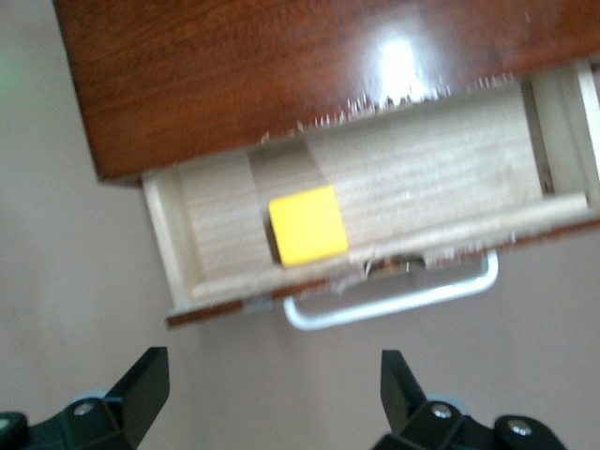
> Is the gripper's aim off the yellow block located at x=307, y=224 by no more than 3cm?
No
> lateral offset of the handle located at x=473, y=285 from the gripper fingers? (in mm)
right: 141
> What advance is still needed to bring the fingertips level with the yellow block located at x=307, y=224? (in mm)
107
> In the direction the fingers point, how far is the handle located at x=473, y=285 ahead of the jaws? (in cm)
10.8
